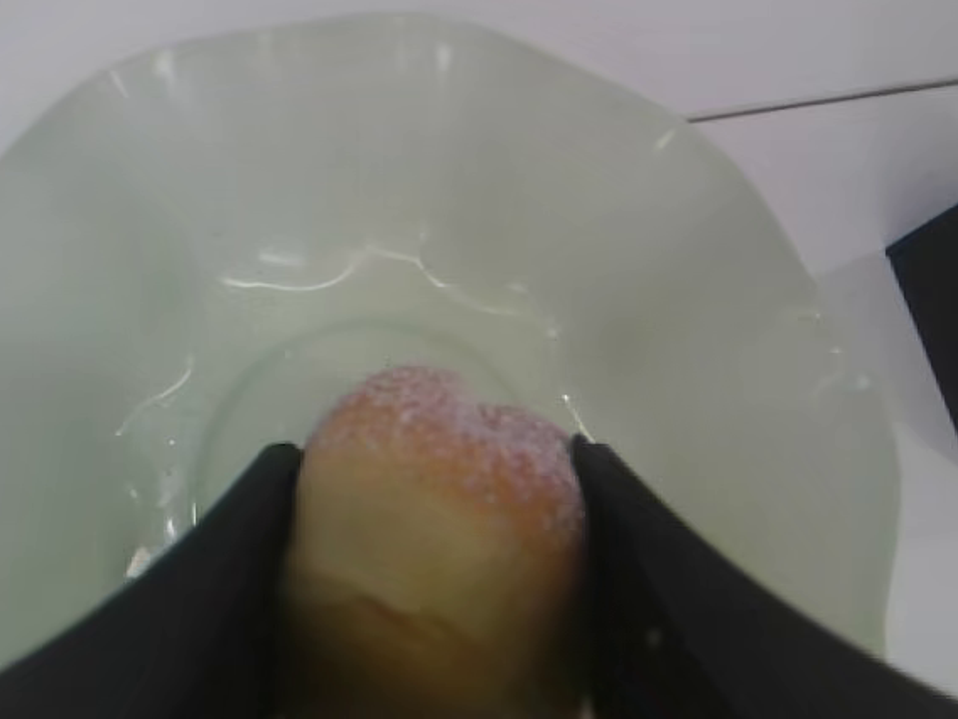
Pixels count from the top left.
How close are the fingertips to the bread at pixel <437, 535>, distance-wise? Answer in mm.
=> 29 mm.
